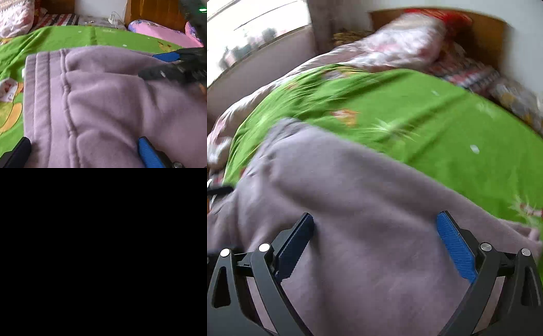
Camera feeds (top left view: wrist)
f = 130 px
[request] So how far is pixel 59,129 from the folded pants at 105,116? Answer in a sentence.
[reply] The direct distance between pixel 59,129 and the folded pants at 105,116 works out to 4.1 cm.
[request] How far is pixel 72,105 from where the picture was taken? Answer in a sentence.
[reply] The distance between the camera and pixel 72,105 comes out to 11.1 cm.
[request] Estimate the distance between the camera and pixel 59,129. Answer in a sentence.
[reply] The distance between the camera and pixel 59,129 comes out to 9.8 cm.
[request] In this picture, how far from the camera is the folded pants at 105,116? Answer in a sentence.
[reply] In this image, the depth of the folded pants at 105,116 is roughly 11.0 cm.
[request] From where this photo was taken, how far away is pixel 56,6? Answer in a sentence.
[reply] The depth at pixel 56,6 is 122.4 cm.
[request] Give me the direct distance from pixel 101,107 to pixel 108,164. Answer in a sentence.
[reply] As the crow flies, pixel 101,107 to pixel 108,164 is 5.1 cm.
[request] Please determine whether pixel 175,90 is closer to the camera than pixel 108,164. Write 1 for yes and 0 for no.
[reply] 0
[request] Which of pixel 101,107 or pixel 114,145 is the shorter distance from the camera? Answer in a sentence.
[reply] Between pixel 101,107 and pixel 114,145, the lens is nearest to pixel 114,145.
